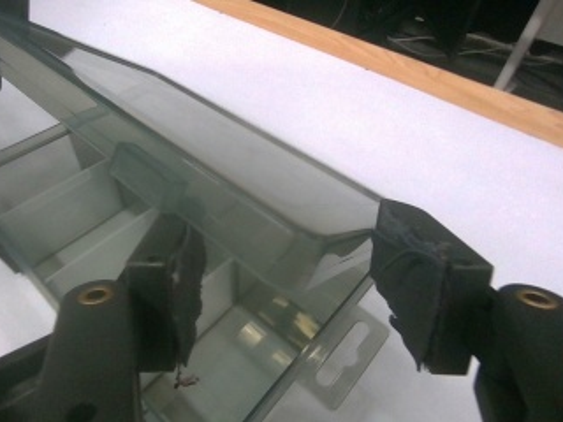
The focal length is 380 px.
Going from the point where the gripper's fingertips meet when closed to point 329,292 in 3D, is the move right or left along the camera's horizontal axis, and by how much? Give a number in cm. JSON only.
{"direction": "right", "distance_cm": 2.5}

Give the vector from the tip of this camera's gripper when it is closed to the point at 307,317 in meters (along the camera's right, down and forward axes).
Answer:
(0.013, 0.047, 0.081)

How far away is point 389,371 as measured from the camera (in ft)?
0.59

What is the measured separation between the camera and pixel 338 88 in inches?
13.67

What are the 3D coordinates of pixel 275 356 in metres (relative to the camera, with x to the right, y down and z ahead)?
(-0.003, 0.068, 0.180)

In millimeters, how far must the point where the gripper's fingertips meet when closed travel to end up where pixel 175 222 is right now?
36

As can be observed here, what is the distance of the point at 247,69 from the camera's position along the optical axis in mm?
360

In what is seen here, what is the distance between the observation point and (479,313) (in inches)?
2.88

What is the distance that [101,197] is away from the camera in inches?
8.33

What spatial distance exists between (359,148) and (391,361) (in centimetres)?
15.9

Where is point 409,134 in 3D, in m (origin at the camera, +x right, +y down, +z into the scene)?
(0.099, -0.060, 0.307)

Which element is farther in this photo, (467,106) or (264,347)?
(467,106)

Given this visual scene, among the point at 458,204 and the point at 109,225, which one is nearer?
the point at 109,225

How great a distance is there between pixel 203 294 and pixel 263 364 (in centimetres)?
4.6

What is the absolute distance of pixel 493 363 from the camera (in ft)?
0.22

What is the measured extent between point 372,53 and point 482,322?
1.396ft

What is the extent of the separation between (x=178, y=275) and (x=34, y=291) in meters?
0.17

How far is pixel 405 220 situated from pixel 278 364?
117 mm

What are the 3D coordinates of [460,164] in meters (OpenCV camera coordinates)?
(0.128, -0.034, 0.287)

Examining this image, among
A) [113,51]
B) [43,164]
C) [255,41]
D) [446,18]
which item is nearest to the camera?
[43,164]

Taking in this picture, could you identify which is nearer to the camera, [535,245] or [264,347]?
[264,347]

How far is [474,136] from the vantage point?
31.1cm

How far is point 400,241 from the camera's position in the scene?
0.283 ft

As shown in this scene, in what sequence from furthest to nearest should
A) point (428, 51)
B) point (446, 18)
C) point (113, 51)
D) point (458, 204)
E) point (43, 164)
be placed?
point (428, 51)
point (446, 18)
point (113, 51)
point (458, 204)
point (43, 164)

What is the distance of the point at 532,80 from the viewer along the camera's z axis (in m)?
1.66

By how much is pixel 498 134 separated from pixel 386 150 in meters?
0.10

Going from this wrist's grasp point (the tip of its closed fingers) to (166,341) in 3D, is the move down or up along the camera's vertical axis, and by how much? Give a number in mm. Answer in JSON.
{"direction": "down", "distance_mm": 19}
